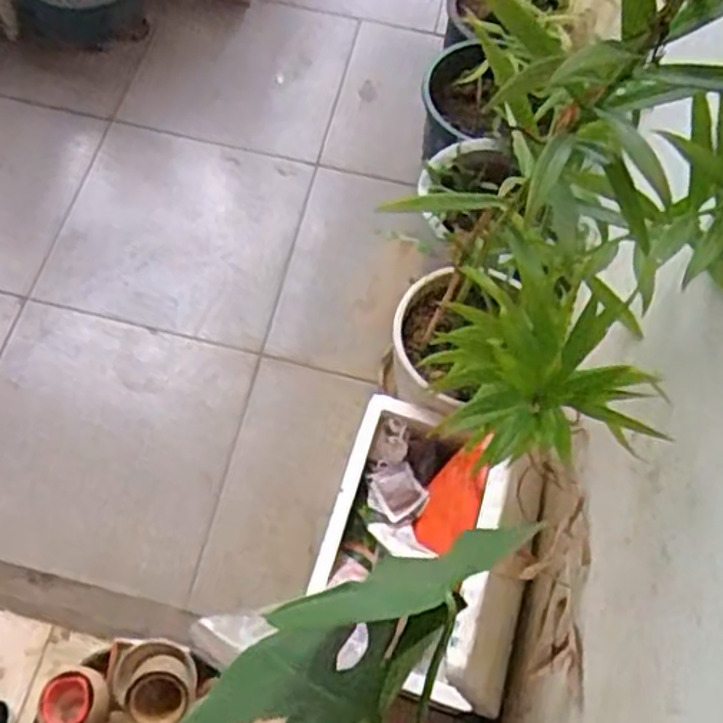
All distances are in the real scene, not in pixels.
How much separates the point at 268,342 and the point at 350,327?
0.440 ft

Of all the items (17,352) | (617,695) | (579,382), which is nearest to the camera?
(579,382)

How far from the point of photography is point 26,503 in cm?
114.0

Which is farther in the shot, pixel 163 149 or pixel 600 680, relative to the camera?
pixel 163 149

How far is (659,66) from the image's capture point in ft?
1.725

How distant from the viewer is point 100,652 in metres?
1.089

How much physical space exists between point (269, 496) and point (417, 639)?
0.769 metres

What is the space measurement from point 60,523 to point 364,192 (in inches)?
28.93

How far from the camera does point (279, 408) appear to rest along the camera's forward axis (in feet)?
4.054

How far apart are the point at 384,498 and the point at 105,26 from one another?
1.008 metres

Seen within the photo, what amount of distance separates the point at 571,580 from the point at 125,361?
2.424 feet

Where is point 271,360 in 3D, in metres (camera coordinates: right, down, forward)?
(-0.144, -0.003, 1.271)

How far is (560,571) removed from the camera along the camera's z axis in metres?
0.857

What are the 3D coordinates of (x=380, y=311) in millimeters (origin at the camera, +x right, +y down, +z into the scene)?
(27, -79, 1252)

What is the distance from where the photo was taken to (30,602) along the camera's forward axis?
1.092 meters

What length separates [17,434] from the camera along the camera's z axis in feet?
3.888

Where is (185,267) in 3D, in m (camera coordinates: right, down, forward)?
(-0.297, -0.159, 1.323)

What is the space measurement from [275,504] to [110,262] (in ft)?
1.653

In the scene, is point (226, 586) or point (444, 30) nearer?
point (226, 586)

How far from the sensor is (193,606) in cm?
109.8

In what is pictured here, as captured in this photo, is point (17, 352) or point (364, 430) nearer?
point (364, 430)

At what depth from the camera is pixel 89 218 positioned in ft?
4.558

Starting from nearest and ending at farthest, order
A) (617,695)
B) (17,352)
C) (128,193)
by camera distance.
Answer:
(617,695) < (17,352) < (128,193)
